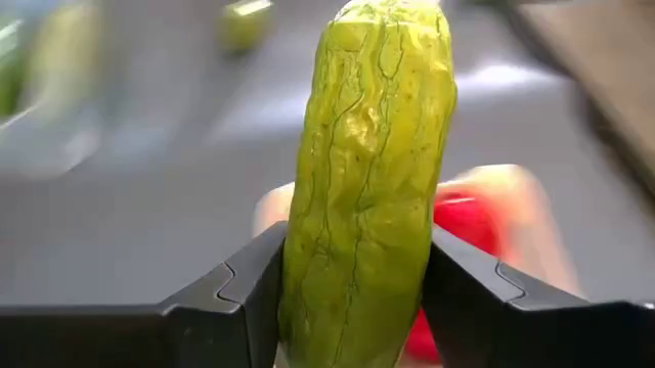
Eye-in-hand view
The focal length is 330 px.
Q: Nearer to camera: the surface at <320, 146>, or the surface at <174, 34>?
A: surface at <320, 146>
Q: Could you estimate how far the green cucumber seen at <369, 175> is from the camera? (in cm) Digits only.
A: 7.2
Q: Tell me if the surface at <481, 208> is farther away than the surface at <339, 234>.
A: yes
Q: Distance, the green cucumber seen at <369, 175> to the surface at <320, 146>? (in cm) Digits only.
A: 1.3
